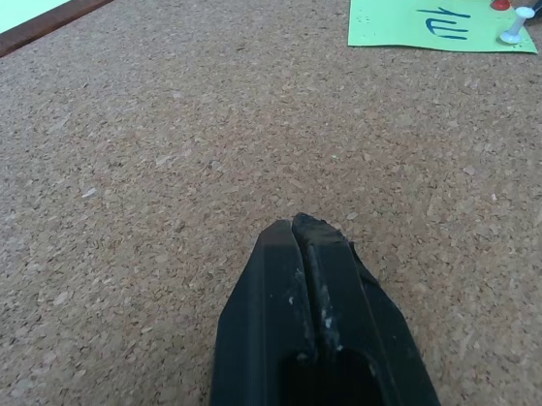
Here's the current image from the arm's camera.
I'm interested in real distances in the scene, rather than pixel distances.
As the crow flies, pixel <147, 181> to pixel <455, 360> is 10.0 cm.
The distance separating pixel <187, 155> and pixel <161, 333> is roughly 6.1 cm.
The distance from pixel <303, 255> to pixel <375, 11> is 15.5 cm.
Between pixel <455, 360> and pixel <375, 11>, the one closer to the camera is pixel <455, 360>.
